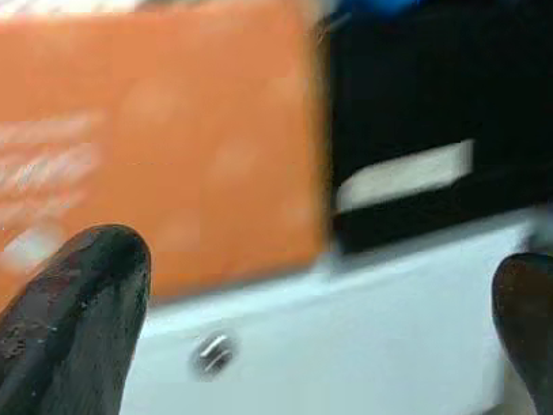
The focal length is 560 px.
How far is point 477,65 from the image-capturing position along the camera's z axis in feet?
0.907

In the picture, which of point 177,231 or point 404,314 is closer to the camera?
point 177,231

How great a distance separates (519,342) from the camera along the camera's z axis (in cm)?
9.1

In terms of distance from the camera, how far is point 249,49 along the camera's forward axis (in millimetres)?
252

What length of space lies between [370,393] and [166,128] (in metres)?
0.228

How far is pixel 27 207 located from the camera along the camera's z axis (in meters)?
0.249

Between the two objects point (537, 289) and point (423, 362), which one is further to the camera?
point (423, 362)

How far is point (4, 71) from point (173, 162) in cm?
7.8

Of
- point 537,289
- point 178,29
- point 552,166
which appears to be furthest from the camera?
point 552,166

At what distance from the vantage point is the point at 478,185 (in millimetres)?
310

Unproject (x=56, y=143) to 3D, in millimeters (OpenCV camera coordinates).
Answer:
(-96, -28, 243)

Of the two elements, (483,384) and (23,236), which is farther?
(483,384)

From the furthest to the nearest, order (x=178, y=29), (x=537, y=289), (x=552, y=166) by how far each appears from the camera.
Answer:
(x=552, y=166)
(x=178, y=29)
(x=537, y=289)

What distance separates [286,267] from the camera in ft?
1.000

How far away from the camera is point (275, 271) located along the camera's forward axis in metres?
0.305

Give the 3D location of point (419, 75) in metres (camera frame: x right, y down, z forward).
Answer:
(0.070, -0.064, 0.271)

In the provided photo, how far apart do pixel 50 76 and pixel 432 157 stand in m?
0.188

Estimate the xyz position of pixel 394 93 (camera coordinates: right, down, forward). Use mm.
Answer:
(58, -56, 272)

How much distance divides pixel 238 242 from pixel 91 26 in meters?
0.122

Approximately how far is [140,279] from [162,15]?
170mm

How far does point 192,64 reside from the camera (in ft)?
0.813

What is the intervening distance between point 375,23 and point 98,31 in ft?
0.399

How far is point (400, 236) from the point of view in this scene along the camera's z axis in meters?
0.311
